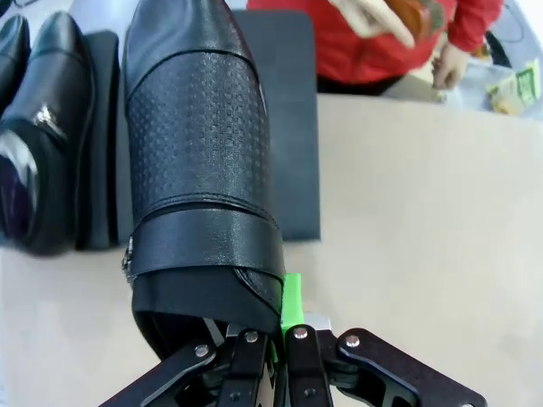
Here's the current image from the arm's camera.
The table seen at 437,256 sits 38 centimetres from the camera.
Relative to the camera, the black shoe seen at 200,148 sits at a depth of 12 centimetres.
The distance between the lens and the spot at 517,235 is 39 centimetres.
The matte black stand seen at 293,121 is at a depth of 32 centimetres.
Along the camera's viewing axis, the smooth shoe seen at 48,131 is 24 centimetres out.
